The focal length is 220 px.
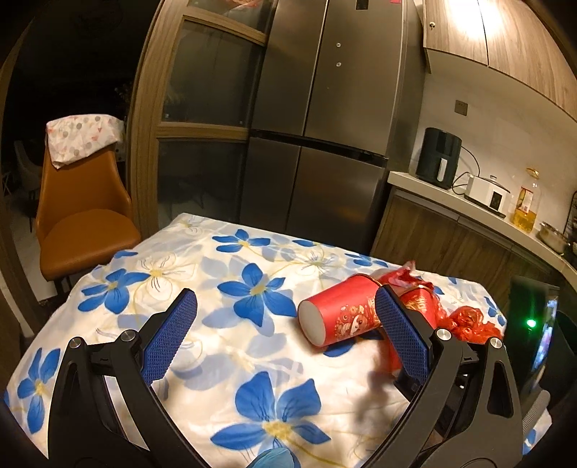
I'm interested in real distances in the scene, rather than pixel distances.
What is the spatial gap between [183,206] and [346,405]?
110.7 cm

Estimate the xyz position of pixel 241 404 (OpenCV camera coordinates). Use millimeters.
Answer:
(-35, 137, 128)

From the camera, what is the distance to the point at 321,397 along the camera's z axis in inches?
5.80

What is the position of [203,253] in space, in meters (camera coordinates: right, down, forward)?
(-0.124, 0.038, 0.315)

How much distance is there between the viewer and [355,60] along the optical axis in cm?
63.1

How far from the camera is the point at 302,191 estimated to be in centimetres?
94.2

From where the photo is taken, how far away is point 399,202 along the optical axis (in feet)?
2.660

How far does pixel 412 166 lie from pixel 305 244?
3.718 ft

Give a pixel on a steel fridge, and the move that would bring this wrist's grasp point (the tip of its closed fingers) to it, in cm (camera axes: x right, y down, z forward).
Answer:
(325, 144), offset (15.6, -37.2, 69.4)

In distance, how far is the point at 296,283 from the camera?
298 mm

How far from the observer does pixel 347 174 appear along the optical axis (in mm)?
796

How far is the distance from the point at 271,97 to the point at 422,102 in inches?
37.60

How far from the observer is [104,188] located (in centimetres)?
73.5

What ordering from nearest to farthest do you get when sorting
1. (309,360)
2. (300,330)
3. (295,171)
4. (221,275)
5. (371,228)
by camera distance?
(309,360)
(300,330)
(221,275)
(371,228)
(295,171)

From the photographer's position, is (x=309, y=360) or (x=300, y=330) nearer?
(x=309, y=360)

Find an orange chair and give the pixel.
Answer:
(79,216)

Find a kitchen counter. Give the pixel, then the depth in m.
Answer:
(469,212), 0.615 m

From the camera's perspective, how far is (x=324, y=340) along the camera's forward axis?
18.4 centimetres

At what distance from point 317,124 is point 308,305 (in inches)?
31.35

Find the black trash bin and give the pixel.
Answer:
[564, 345]

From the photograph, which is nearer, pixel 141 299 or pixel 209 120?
pixel 141 299
